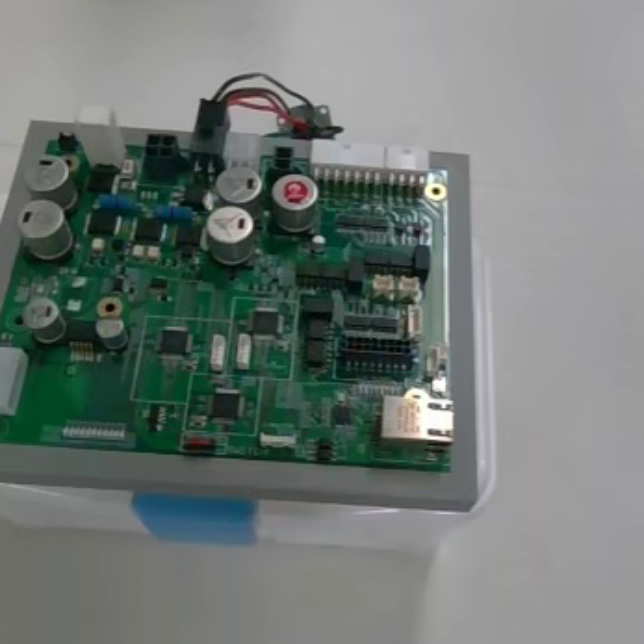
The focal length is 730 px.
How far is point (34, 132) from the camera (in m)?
0.311
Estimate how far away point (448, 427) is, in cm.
25.4
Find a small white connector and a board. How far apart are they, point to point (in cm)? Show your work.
Small white connector: at (2, 379), depth ~ 25.6 cm
Board: at (360, 288), depth ~ 28.5 cm
Difference across the image ~ 13.2 cm
Depth difference = 28.5 - 25.6 = 2.9 cm
Total distance = sqrt(difference across the image**2 + depth difference**2) = sqrt(13.2**2 + 2.9**2) = 13.5 cm
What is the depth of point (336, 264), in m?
0.292
